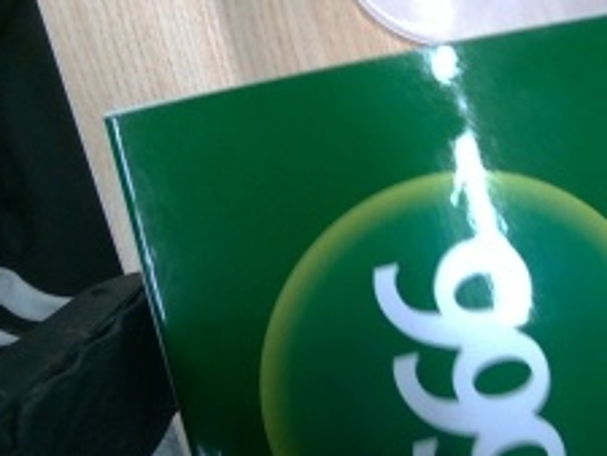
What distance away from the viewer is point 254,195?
0.076 m

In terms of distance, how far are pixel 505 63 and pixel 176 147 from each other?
0.140 ft

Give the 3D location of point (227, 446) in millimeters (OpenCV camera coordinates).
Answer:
(-10, 29, 79)

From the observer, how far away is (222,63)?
0.152m

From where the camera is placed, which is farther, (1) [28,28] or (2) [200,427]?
(1) [28,28]

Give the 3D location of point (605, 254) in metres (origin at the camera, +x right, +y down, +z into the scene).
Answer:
(0.039, 0.003, 0.070)

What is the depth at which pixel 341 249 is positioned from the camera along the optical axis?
7.4cm

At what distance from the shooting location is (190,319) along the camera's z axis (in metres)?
0.079

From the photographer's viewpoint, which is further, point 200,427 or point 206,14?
point 206,14

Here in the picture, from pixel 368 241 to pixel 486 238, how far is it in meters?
0.015

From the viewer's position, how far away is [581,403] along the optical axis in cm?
7.0

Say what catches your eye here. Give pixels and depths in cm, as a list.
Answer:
- green box [373,198]: 7.4 cm

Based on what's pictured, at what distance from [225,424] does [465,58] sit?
0.057m

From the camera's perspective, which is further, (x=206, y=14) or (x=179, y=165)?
(x=206, y=14)

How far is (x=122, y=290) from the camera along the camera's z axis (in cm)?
8.5

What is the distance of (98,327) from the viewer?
75 millimetres

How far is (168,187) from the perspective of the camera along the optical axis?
7.9cm

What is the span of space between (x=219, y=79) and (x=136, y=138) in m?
0.077
